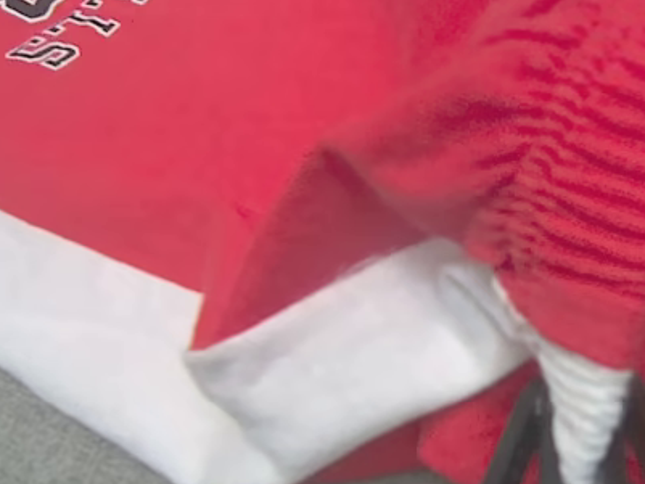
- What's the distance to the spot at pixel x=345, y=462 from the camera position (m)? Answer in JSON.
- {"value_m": 0.115}
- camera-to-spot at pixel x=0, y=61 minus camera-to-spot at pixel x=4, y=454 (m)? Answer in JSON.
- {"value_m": 0.079}
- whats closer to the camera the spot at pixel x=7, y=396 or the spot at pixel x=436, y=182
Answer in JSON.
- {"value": "spot at pixel x=436, y=182"}
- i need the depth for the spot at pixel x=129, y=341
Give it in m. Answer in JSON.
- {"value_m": 0.151}
